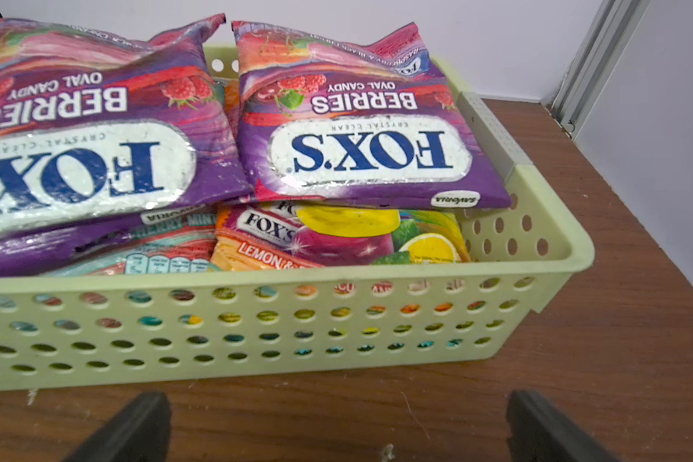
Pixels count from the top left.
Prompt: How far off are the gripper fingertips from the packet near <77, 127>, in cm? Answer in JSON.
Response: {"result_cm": 14.9}

